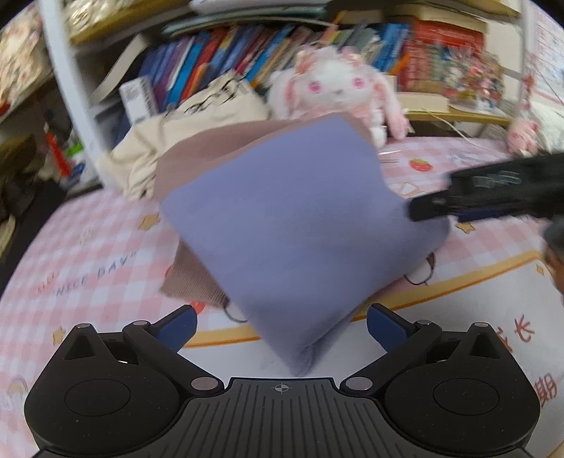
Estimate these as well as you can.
The cream cloth bag at (197, 123) is how far from the camera (cm)?
=> 39.1
How far into the scene is the folded lavender garment at (293, 218), counting from the camera (cm)?
=> 22.7
Tell me: the point at (450, 60) or the pink checked table mat at (88, 254), which is nearer the camera?
=> pink checked table mat at (88, 254)
Report the depth value at the point at (73, 262). [cm]
=> 29.8
Could you work out the distance between the folded lavender garment at (293, 218) and the point at (73, 262) (cm)?
=> 33.0
Find the depth of the point at (313, 210). [cm]
=> 23.5
Estimate depth: the point at (83, 115). [cm]
=> 33.8
